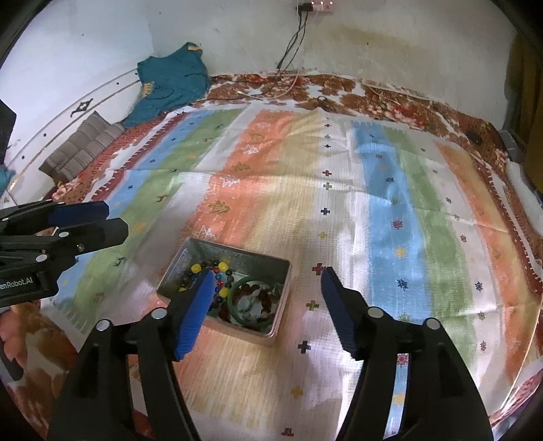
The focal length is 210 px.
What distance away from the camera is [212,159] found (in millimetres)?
477

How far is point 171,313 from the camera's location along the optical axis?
0.076 meters

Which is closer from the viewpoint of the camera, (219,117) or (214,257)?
(214,257)

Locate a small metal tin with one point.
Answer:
(283,288)

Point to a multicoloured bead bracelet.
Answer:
(223, 266)

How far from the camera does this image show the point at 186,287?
10.32 inches

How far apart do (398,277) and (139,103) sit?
1142 millimetres

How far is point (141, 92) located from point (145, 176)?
0.855 m

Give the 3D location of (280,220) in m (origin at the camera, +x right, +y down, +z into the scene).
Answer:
(0.016, -0.002, 0.355)

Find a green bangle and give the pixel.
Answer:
(253, 305)

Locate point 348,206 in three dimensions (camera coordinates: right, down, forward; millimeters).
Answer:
(137, -28, 354)

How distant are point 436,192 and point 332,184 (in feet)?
0.935

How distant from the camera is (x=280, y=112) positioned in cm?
63.8

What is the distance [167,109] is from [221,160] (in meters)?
0.563

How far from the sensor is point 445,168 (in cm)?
45.3

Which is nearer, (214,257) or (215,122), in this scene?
(214,257)

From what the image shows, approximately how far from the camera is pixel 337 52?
2.290 ft

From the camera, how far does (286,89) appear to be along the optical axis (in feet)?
2.522

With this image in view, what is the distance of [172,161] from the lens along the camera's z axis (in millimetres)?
484

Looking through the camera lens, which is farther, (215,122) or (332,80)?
(332,80)
